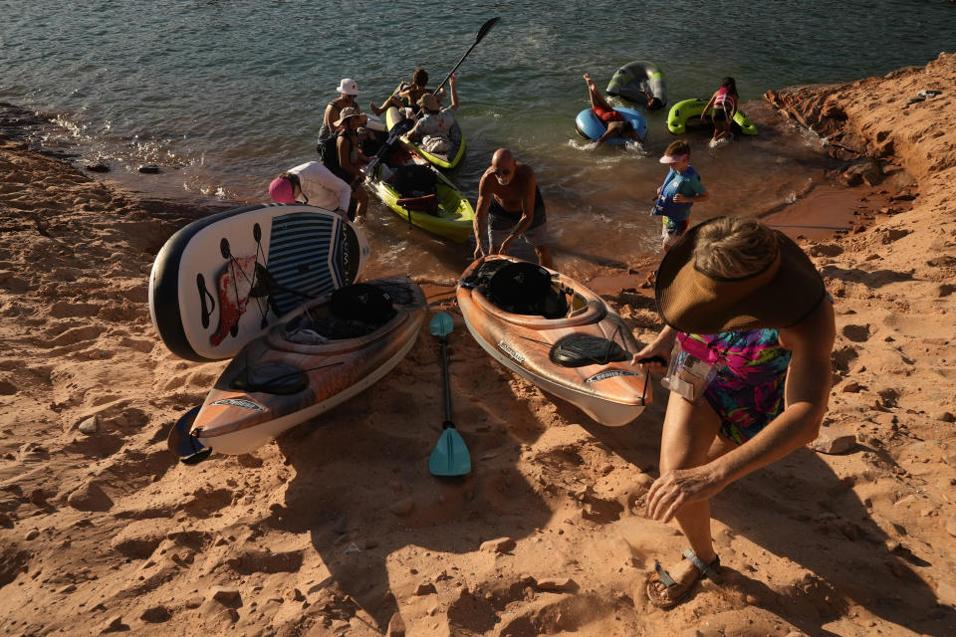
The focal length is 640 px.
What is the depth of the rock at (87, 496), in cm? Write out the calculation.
Endpoints: (66, 501), (112, 501)
Actual size: about 28.1 cm
Size in pixels = 112 - 66 = 46 px
Depth = focal length * actual size / size in pixels = 640 * 28.1 / 46 = 391.0 cm
